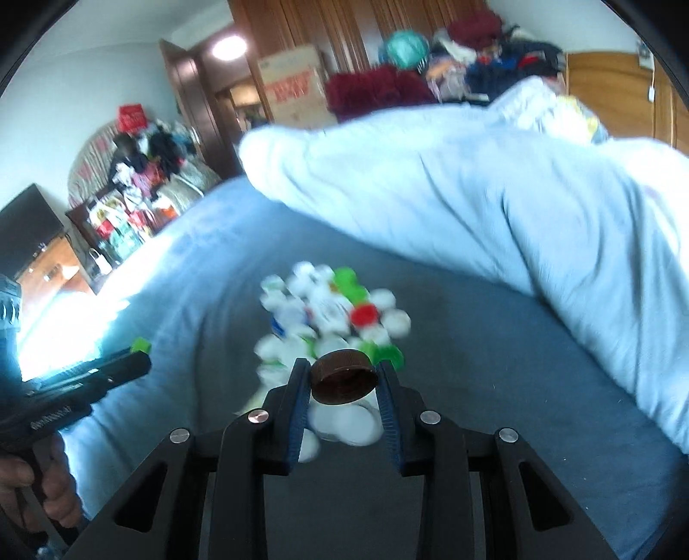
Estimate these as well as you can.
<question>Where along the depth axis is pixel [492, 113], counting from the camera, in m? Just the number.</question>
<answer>0.653</answer>
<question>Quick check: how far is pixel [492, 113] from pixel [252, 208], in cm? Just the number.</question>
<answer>88.3</answer>
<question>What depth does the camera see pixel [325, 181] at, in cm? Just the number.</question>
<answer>53.7</answer>
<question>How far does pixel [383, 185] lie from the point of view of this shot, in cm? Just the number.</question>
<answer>43.0</answer>
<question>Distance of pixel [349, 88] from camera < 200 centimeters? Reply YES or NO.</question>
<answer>YES.</answer>
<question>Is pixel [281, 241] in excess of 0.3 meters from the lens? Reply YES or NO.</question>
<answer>YES.</answer>
